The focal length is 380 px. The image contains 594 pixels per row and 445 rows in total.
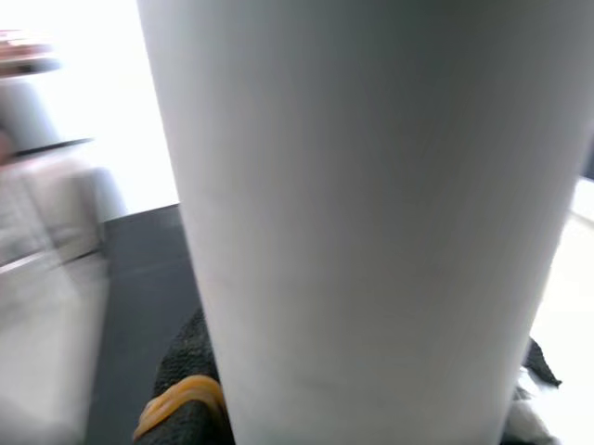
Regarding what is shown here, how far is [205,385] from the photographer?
6.4cm

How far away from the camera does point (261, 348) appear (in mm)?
60

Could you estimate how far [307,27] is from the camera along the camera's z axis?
39 mm

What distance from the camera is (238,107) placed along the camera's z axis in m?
0.044

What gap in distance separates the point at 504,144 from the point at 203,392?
5.8cm

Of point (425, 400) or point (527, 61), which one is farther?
point (425, 400)

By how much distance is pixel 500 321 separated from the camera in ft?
0.186

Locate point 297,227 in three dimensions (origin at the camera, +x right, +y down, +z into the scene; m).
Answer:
(0.000, 0.001, 0.048)

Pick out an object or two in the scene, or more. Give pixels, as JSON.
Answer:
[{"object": "orange band", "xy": [189, 388]}]

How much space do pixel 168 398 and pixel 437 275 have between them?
1.82 inches

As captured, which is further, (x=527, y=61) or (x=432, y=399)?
(x=432, y=399)

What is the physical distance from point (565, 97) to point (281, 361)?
5.1 centimetres

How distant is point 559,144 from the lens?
45mm

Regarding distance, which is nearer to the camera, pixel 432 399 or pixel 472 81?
pixel 472 81

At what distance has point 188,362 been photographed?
0.065 metres

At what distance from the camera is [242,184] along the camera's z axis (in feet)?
0.157

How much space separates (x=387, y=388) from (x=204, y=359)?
3.1cm

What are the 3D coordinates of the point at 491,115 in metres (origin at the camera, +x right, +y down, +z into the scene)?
(0.022, -0.011, 0.042)
